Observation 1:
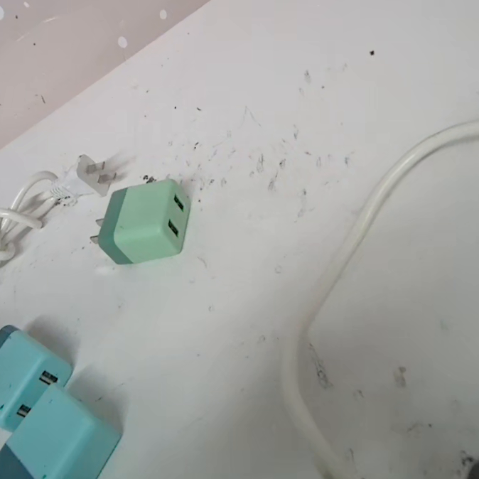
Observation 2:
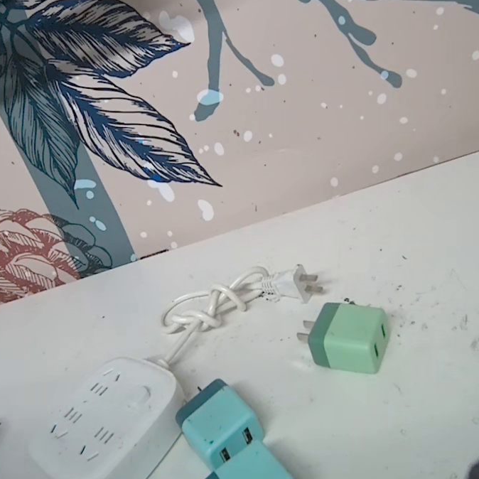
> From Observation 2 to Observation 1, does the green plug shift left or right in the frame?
left
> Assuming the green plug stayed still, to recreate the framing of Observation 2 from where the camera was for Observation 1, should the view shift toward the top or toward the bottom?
toward the top
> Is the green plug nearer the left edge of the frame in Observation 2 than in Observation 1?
no
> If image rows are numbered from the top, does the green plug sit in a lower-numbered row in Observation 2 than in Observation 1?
no
